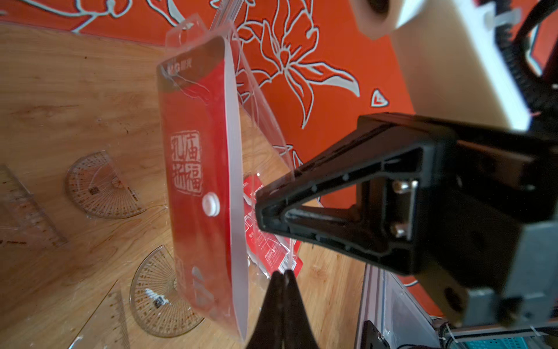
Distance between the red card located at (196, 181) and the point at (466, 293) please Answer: That's roughly 133 mm.
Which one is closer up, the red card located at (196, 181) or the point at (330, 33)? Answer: I'd say the red card located at (196, 181).
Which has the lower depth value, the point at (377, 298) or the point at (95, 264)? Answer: The point at (95, 264), I think.
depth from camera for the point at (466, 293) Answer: Around 75 mm.
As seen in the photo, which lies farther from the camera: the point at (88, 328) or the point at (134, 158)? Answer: The point at (134, 158) is farther.
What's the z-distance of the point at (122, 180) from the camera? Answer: The point at (122, 180) sits about 262 mm away.
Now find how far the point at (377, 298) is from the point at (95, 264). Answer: Best guess: 531 mm.
